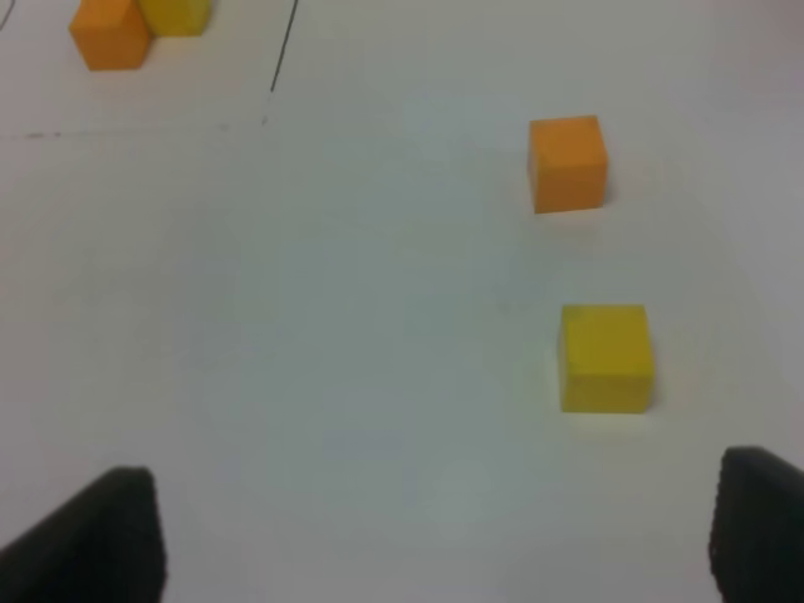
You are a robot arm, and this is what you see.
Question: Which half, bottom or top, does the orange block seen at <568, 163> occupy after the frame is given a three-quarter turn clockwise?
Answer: top

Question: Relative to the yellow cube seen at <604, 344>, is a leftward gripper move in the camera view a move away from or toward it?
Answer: away from

